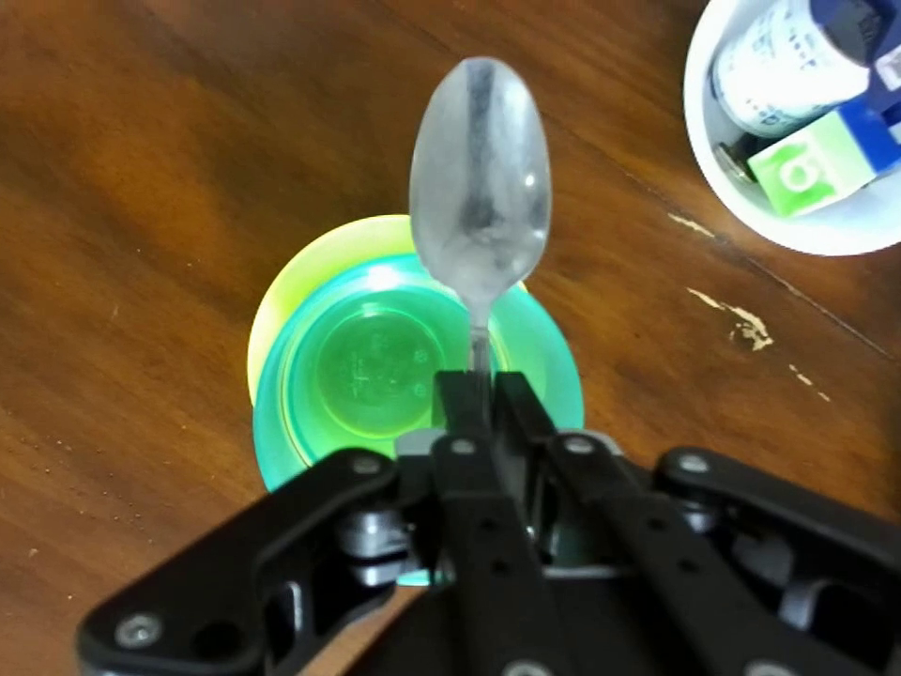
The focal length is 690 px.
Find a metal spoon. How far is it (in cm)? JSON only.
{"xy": [481, 193], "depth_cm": 17.1}
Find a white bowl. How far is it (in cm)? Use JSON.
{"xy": [856, 226], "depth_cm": 29.9}
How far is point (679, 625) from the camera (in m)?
0.078
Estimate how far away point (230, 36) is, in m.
0.311
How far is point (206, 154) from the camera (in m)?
0.312
